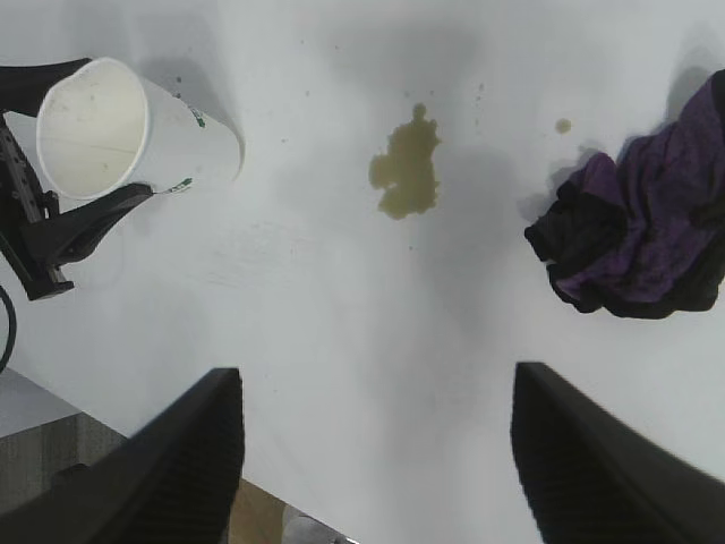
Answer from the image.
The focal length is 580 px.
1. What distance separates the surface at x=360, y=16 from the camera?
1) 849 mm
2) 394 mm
2
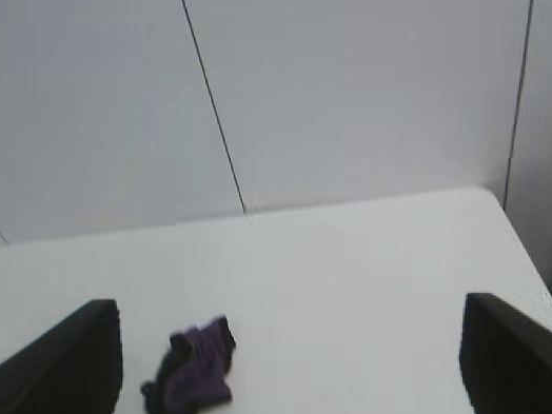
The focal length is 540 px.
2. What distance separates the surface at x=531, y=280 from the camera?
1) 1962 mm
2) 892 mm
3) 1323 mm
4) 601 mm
4
